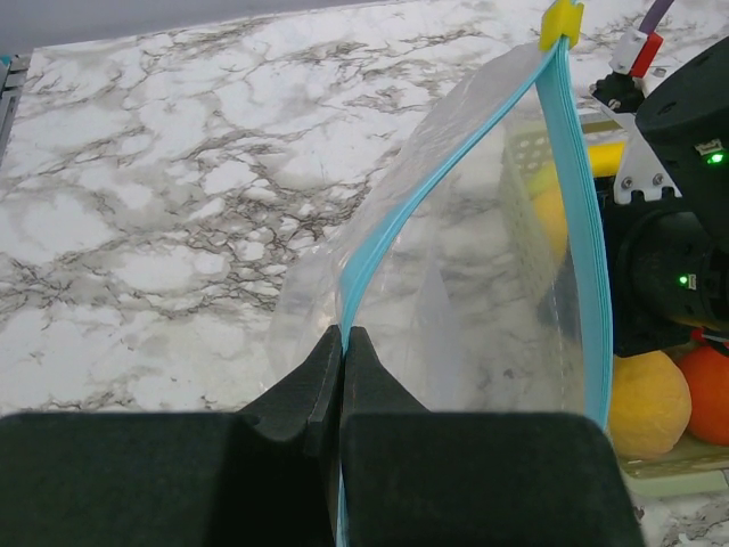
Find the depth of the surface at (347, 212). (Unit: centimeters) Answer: 45.6 centimetres
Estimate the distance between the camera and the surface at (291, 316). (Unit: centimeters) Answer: 40.8 centimetres
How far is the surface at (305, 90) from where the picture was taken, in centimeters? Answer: 52.7 centimetres
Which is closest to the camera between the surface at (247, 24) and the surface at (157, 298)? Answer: The surface at (157, 298)
